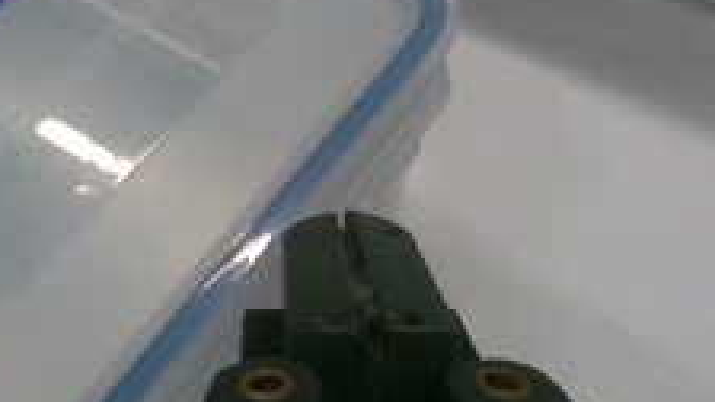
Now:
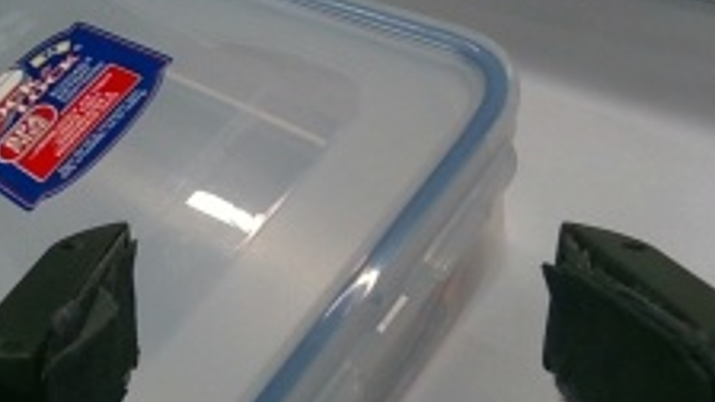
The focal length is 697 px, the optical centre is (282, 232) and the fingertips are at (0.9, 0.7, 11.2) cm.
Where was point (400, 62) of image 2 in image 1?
out of view
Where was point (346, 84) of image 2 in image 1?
out of view
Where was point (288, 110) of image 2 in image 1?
[186, 19]
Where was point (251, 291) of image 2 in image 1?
[118, 247]
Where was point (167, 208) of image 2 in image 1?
[24, 128]
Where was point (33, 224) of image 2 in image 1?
out of view
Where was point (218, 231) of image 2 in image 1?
[82, 168]
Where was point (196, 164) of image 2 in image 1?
[64, 76]
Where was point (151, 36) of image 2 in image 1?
out of view
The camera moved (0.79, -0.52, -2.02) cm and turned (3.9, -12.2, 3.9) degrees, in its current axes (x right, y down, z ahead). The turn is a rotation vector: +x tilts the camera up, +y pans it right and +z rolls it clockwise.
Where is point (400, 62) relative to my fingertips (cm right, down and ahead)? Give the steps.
Same point in image 1: out of view, so can't triangulate
Estimated depth ≈ 15.3 cm
Right of the camera = (x − centre x) × depth ÷ focal length = (400 − 282) × 15.3 ÷ 697 = 2.6 cm
Down from the camera = (y − centre y) × depth ÷ focal length = (62 − 232) × 15.3 ÷ 697 = -3.7 cm
From the fingertips = (right, down, depth) − fingertips = (2.6, -3.7, 15.3) − (0.9, 0.7, 11.2) = (1.7, -4.4, 4.1) cm
Is that point where the fingertips would close? no
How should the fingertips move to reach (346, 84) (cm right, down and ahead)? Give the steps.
Same point in image 1: out of view, so can't triangulate
Estimated depth ≈ 15.2 cm
Right of the camera = (x − centre x) × depth ÷ focal length = (346 − 282) × 15.2 ÷ 697 = 1.4 cm
Down from the camera = (y − centre y) × depth ÷ focal length = (84 − 232) × 15.2 ÷ 697 = -3.2 cm
From the fingertips = (right, down, depth) − fingertips = (1.4, -3.2, 15.2) − (0.9, 0.7, 11.2) = (0.5, -3.9, 4.0) cm
Is that point where the fingertips would close? no
